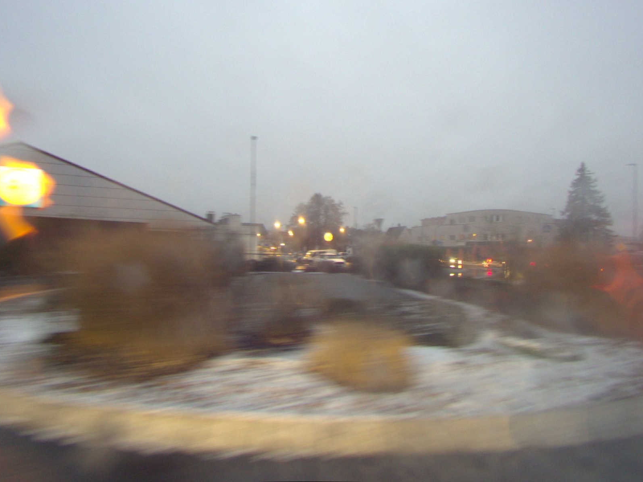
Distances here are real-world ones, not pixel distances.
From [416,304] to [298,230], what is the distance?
55089 mm

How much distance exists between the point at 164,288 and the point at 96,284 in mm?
1005

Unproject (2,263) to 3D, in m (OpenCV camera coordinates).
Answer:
(-14.41, 0.99, 17.51)

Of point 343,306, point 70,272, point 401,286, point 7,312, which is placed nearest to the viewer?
point 70,272

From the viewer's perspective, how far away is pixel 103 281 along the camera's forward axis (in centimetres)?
443

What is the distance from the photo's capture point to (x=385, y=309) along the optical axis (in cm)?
544

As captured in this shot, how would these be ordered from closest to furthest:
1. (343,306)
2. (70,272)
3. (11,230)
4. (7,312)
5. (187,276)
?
(187,276) < (70,272) < (343,306) < (7,312) < (11,230)

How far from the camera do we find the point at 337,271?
13.8 meters

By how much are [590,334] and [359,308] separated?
3614 mm

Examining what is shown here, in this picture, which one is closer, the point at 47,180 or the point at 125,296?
the point at 125,296

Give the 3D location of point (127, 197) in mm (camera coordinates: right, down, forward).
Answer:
(-13894, -3007, 28058)

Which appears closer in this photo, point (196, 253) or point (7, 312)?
point (196, 253)

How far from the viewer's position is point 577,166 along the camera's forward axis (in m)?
58.8

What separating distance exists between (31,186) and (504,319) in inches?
1158

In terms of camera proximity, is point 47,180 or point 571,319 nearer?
point 571,319

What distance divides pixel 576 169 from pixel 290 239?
43.2 meters

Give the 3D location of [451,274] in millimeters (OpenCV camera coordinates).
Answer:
(3776, 953, 11575)

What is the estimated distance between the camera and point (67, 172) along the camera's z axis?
26417 mm

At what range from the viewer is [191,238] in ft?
14.1

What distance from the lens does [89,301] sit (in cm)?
445

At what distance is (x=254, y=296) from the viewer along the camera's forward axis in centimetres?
496

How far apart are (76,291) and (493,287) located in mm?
8069

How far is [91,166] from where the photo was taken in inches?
1065
